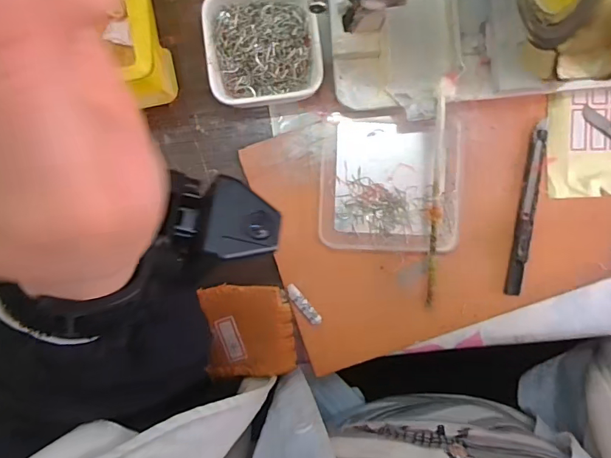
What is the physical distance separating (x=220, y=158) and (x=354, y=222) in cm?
11.7

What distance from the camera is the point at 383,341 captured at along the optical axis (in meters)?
0.357

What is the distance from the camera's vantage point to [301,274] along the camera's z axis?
357mm

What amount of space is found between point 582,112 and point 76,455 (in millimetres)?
397

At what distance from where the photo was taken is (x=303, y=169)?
13.99 inches

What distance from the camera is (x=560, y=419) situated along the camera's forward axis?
1.338 feet

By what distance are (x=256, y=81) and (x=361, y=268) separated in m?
0.163

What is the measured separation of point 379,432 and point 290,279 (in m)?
0.126

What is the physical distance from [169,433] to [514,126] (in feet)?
1.032

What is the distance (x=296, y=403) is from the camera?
1.056ft

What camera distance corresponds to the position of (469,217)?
35.3 cm

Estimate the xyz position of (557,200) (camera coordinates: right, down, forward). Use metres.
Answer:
(0.192, -0.022, 0.349)

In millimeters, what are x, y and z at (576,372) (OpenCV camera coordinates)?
(244, 129, 412)

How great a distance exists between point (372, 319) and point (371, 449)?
0.106 metres

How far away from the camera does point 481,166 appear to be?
0.351m

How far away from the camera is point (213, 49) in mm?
335

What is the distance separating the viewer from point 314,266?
356 mm

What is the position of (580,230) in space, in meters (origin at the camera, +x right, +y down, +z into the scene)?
(0.211, 0.001, 0.352)
